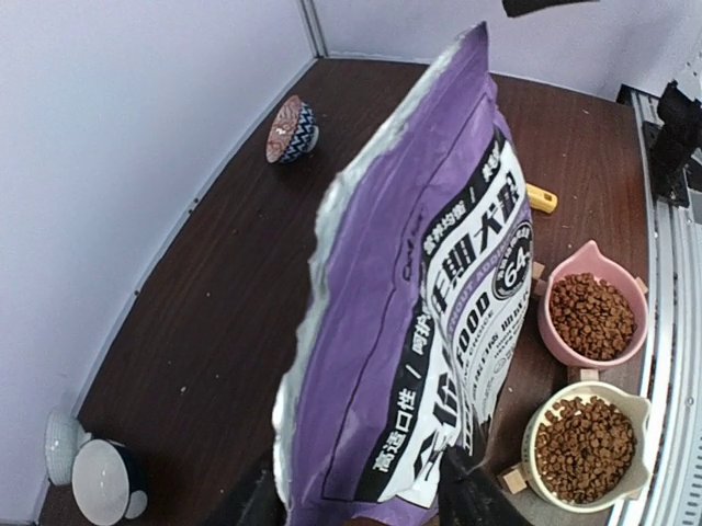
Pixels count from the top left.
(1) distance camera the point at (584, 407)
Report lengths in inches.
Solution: 12.2 in
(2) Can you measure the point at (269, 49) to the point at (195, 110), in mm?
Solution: 233 mm
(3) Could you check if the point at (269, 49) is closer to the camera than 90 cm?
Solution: yes
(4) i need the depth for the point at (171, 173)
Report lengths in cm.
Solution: 55.9 cm
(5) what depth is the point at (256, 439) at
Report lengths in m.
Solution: 0.383 m
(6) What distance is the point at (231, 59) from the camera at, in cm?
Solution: 58.9 cm
